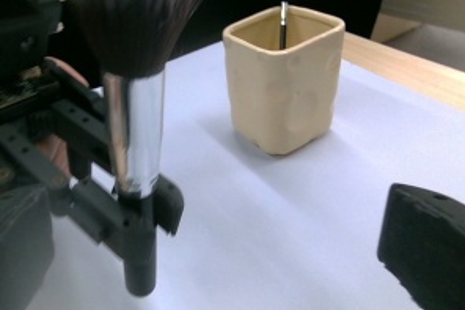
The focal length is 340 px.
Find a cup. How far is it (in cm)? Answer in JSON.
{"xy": [283, 79], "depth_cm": 27.0}
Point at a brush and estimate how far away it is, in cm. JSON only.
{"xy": [134, 134], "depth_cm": 11.3}
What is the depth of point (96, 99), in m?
0.188
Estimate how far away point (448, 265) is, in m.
0.071
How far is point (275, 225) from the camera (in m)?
0.273
